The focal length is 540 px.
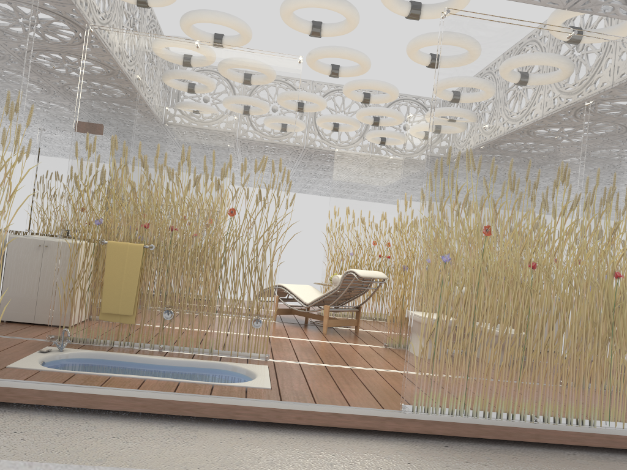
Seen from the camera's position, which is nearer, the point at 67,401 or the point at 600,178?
the point at 67,401

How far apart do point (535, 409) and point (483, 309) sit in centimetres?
73

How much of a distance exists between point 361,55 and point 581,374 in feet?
12.3

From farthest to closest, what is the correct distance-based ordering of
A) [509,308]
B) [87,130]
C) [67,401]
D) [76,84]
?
[76,84] > [87,130] > [509,308] > [67,401]

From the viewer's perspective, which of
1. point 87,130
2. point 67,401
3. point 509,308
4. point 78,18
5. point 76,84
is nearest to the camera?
point 67,401

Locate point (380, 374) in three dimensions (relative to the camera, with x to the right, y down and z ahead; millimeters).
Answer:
(559, 1162, 4531)

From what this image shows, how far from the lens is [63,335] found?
160 inches

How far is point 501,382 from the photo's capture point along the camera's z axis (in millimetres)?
3483

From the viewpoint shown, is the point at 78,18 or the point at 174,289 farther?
the point at 78,18

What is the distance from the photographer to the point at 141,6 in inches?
193

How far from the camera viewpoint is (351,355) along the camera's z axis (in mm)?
5231

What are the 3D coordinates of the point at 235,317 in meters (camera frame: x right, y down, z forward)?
(-0.65, 0.69, 4.54)

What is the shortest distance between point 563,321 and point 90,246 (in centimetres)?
358

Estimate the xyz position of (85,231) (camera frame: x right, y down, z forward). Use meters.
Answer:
(-1.85, -0.03, 4.42)

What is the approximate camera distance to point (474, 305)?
347 centimetres

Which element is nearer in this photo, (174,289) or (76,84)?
(174,289)

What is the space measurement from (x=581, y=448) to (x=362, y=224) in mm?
5213

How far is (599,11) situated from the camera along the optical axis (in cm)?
372

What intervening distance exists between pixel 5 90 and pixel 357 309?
15.6 feet

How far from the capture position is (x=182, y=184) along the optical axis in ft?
14.8

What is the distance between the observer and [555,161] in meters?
3.56

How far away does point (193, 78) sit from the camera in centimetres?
454

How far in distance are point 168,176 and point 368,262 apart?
459cm
